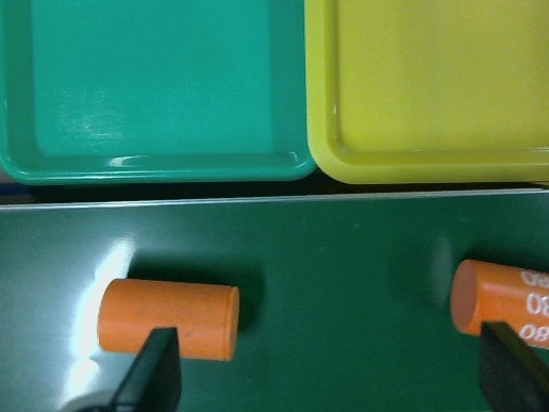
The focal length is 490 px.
If the orange cylinder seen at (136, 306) were picked up and set down at the yellow tray seen at (468, 20), which way would it have moved across the image: left or right?
A. left B. right
B
is the yellow tray seen at (468, 20) down or up from the orange cylinder in the frame
A. down B. up
B
Would moving right or moving left take the gripper away from the green tray seen at (146, 20)?
A. right B. left
A
As seen in this image, should the gripper go down or up to line up with the green tray seen at (146, 20)?
A. down B. up
B
If the gripper were moved 500 mm forward, would its fingertips stop short of the yellow tray seen at (468, 20)?
A. Yes B. No
B
Would a 100 mm advance of the gripper leave its fingertips short of the spot where they're even with the orange cylinder?
A. Yes B. No
A
